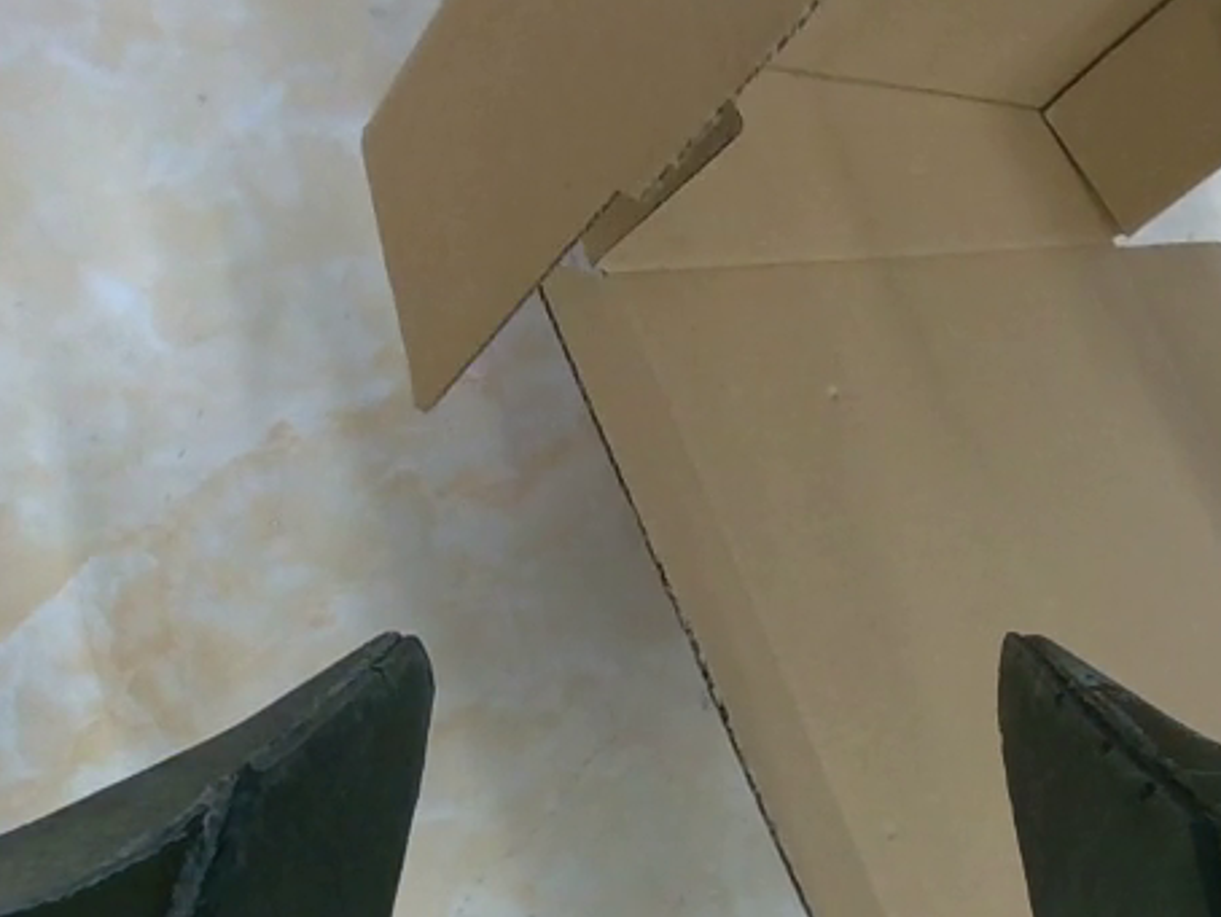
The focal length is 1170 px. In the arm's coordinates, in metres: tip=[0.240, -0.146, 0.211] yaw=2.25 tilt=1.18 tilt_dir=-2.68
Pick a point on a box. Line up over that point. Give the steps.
Box: at (797, 108)
Where the gripper would land: (378, 749)
Error right in the picture: about 0.083 m
Error up in the picture: about 0.172 m
Picture right, in the arm's axes = (cos(yaw), sin(yaw)) = (cos(2.25), sin(2.25)) = (-0.628, 0.778)
Picture up, in the arm's axes = (-sin(yaw), cos(yaw)) = (-0.778, -0.628)
Move = error right * picture right + error up * picture up = 0.083 * (-0.628, 0.778) + 0.172 * (-0.778, -0.628) = (-0.186, -0.043) m
New position = tip + move = (0.240, -0.146) + (-0.186, -0.043) = (0.054, -0.189) m
Length of the move = sqrt((-0.186)^2 + (-0.043)^2) = 0.191 m
Lined up to begin with (within 0.02 m)? 0.191 >= 0.02, so no
